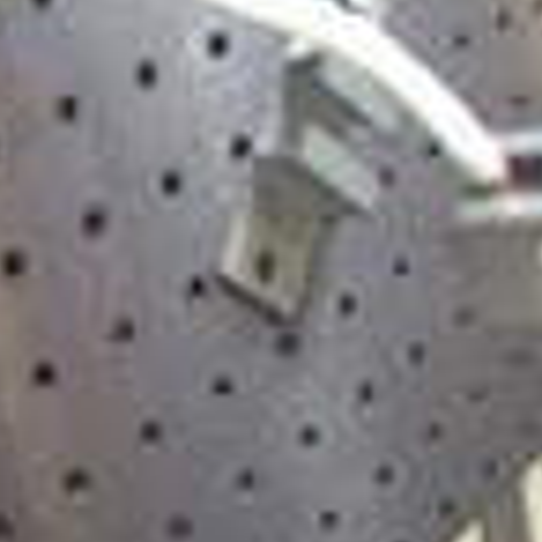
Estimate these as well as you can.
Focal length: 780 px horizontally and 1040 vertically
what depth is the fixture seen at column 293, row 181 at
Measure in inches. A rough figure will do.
About 9 in.
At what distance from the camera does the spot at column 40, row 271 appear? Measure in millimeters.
The depth is 205 mm.
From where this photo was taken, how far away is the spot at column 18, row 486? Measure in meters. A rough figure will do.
Roughly 0.20 m.
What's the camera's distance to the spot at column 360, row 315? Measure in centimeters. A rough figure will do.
It's roughly 26 cm from the lens.
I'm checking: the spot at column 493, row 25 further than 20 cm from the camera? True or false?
True
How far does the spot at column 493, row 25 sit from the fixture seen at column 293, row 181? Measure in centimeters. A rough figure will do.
That's roughly 11 cm.
